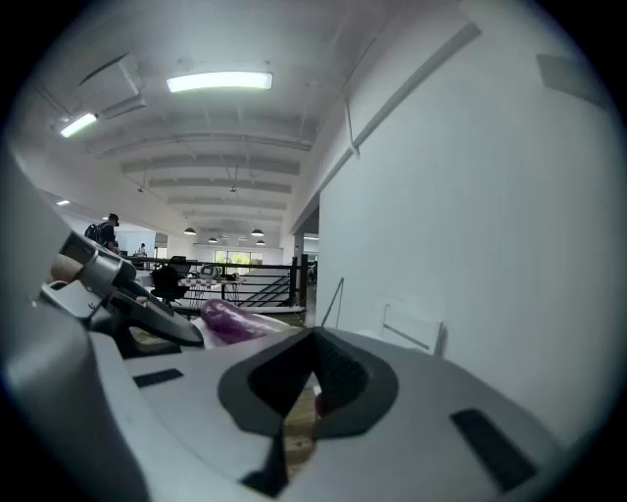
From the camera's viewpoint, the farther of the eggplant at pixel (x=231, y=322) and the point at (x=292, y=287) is the point at (x=292, y=287).
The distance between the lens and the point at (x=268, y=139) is 2.32 meters.
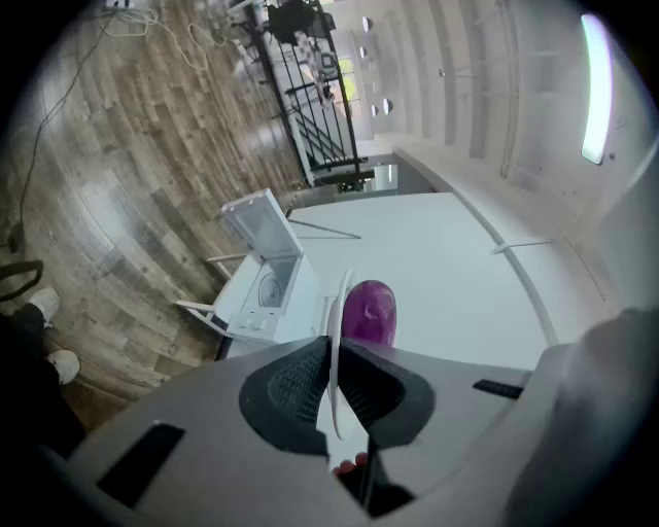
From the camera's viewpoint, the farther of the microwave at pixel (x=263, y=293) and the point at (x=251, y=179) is the point at (x=251, y=179).
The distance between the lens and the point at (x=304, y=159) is 2.36 meters.
